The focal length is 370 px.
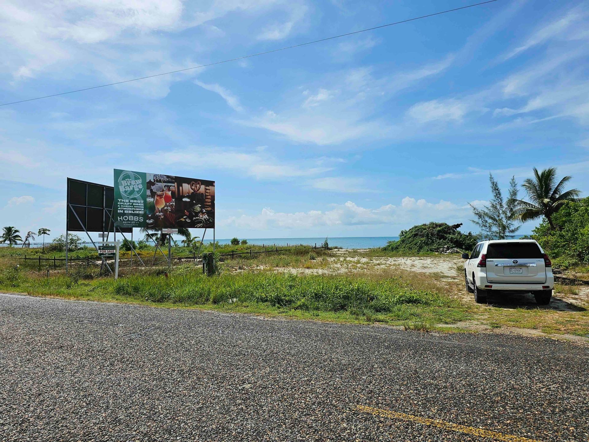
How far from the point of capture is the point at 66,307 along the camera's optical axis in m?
9.99

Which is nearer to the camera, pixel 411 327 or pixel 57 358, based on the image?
pixel 57 358

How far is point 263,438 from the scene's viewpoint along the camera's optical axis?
3209 millimetres

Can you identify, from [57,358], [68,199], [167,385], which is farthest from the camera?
[68,199]

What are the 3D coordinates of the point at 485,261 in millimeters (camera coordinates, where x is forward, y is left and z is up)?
(10547, -5431, -1163)

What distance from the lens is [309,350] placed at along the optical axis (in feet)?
18.6

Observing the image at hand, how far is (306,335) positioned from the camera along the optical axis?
6641 mm

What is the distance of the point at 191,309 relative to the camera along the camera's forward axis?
10031 millimetres

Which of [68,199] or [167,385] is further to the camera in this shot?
[68,199]

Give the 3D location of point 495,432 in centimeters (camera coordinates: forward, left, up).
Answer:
(324, -175, -184)

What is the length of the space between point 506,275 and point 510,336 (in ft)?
13.7

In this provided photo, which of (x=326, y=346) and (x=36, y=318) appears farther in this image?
(x=36, y=318)

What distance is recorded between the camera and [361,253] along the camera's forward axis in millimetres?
40719

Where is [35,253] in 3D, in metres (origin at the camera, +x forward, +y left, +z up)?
(42.12, 29.42, -3.71)

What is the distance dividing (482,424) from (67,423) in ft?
12.7

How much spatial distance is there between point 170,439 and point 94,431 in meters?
0.75

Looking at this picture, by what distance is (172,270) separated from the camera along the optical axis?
1983 cm

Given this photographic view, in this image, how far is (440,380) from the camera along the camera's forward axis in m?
4.39

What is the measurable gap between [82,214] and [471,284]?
61.0 ft

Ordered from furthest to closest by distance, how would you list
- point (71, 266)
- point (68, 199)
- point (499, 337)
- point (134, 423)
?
point (71, 266), point (68, 199), point (499, 337), point (134, 423)

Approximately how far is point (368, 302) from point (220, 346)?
5.12m

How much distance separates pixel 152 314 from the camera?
895cm

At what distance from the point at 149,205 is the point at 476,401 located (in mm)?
19971
